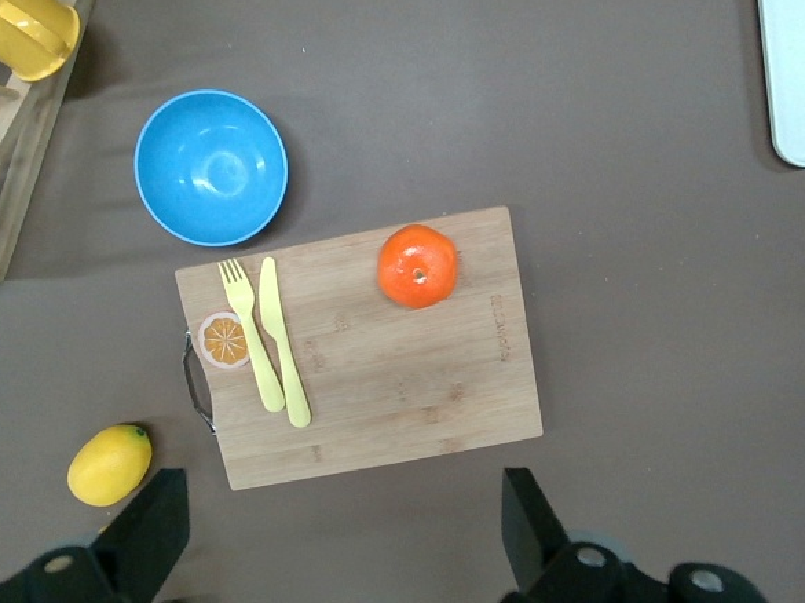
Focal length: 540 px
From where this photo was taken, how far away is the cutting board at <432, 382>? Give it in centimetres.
53.4cm

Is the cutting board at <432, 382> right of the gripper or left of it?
Right

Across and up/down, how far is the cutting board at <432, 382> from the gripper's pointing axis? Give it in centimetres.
Right: 6.2cm; down: 7.3cm

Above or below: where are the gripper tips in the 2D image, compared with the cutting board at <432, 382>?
Below

